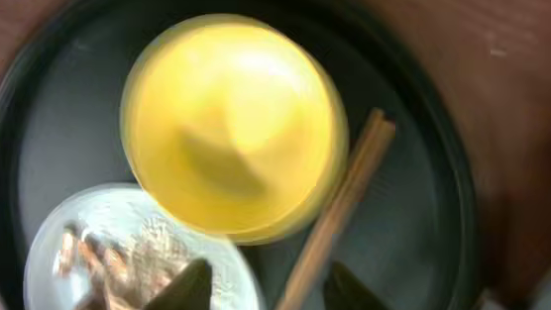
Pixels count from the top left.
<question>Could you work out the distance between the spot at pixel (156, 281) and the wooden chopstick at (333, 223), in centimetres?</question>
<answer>13.6</answer>
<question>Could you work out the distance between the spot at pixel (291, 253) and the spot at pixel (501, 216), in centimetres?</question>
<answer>13.9</answer>
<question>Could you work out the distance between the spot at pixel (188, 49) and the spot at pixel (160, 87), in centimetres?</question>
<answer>2.9</answer>
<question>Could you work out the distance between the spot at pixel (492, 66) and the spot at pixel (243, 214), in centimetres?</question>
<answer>18.1</answer>
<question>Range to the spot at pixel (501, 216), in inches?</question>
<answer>8.2</answer>
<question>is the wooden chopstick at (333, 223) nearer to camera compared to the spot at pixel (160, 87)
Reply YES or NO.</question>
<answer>NO</answer>
